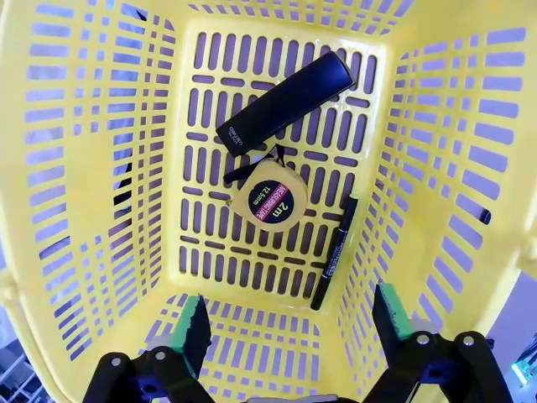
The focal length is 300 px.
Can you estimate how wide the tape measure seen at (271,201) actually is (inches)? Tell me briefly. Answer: The tape measure seen at (271,201) measures 2.2 in across.
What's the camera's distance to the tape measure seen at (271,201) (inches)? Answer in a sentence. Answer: From where the picture was taken, the tape measure seen at (271,201) is about 10.2 in away.
